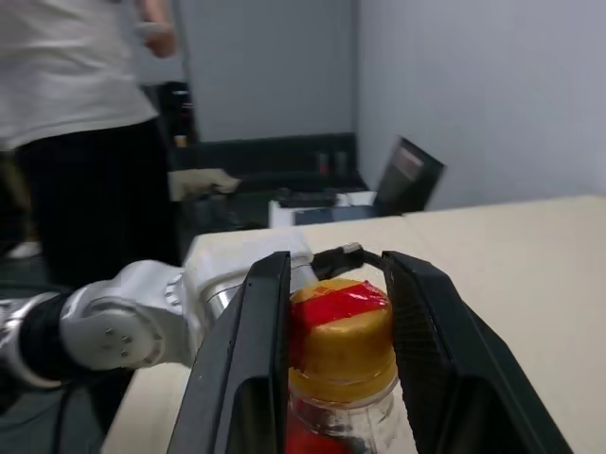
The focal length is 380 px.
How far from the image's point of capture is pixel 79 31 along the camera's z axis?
742 mm

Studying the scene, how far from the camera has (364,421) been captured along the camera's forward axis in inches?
4.07

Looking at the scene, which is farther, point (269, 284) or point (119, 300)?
point (119, 300)

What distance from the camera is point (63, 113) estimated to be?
74.2cm

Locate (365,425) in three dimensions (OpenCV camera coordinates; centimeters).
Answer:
(1.9, 5.8, 10.6)

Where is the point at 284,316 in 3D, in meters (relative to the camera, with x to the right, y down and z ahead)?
(-0.003, 0.017, 0.071)

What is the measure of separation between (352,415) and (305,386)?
18 millimetres

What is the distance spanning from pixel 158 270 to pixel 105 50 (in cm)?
74.4

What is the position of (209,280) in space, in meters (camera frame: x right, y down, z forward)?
(-0.038, 0.023, 0.157)

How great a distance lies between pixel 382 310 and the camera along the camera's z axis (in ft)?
0.298

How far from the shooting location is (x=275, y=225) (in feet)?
3.344

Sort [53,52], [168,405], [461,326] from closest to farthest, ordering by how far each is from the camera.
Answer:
[461,326]
[168,405]
[53,52]

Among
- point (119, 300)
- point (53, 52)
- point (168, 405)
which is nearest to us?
point (119, 300)

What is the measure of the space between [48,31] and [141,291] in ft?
2.428

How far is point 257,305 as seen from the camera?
0.234 ft

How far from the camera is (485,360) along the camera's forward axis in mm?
62

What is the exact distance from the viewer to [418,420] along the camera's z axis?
0.074 m

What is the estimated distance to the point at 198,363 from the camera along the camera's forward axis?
6.3 centimetres

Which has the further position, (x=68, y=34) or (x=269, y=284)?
(x=68, y=34)

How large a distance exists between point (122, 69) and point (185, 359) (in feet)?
2.619

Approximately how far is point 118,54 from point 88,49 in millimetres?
71

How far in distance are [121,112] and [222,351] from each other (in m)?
0.892

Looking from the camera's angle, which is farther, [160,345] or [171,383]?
[171,383]
